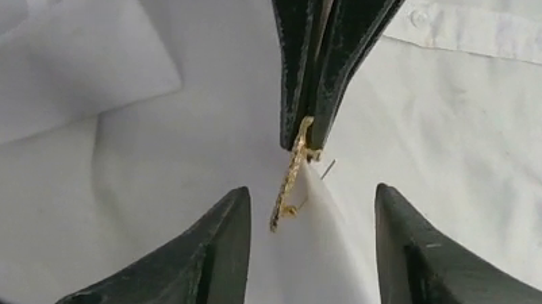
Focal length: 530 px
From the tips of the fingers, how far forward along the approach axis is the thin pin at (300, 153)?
1.8 centimeters
